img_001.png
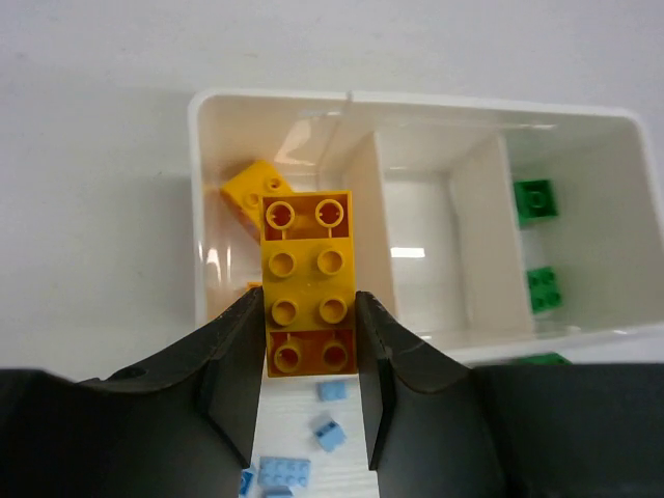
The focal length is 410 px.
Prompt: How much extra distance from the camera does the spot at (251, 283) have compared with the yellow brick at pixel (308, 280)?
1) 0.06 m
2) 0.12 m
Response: 2) 0.12 m

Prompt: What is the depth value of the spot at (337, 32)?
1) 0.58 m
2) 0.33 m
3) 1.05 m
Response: 2) 0.33 m

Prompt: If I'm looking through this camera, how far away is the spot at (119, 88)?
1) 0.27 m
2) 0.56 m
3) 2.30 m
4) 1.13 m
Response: 1) 0.27 m

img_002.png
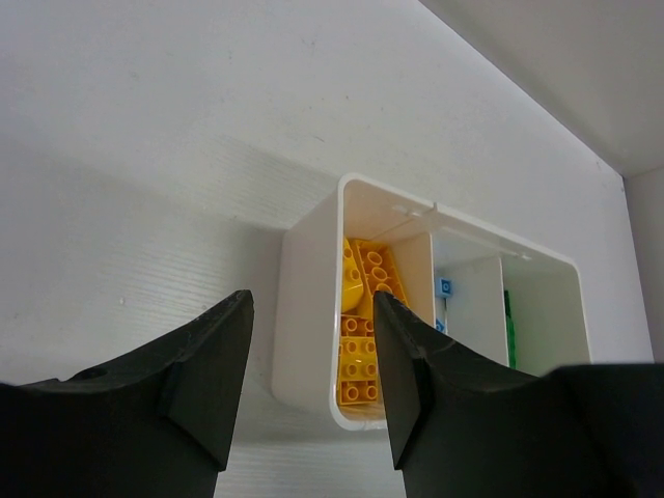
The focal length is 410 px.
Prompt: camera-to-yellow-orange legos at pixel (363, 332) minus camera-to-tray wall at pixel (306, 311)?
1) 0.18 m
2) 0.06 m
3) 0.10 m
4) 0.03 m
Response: 2) 0.06 m

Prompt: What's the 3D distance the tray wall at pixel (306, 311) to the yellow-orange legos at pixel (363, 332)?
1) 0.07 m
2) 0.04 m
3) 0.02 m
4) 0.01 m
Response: 1) 0.07 m

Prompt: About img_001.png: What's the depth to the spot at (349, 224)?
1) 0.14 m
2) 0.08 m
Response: 1) 0.14 m

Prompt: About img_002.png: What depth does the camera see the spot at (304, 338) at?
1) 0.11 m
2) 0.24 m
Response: 2) 0.24 m

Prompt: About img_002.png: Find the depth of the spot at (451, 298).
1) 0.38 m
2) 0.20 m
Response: 1) 0.38 m

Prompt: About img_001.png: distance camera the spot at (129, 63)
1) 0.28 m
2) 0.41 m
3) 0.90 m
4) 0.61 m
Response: 1) 0.28 m

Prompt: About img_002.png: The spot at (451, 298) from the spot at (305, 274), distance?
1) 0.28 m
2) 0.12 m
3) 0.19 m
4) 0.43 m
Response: 3) 0.19 m

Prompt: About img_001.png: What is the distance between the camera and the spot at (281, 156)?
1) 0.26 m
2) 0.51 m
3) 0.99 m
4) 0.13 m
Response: 1) 0.26 m

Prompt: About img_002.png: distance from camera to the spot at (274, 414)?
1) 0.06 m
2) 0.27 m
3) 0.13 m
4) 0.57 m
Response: 2) 0.27 m

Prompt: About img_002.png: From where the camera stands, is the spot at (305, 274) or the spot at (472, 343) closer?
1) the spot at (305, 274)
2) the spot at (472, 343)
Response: 1) the spot at (305, 274)

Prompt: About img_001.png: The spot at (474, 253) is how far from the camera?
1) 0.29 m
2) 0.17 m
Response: 1) 0.29 m

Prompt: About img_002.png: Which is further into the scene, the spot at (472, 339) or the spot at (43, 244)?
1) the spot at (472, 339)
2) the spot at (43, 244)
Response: 1) the spot at (472, 339)

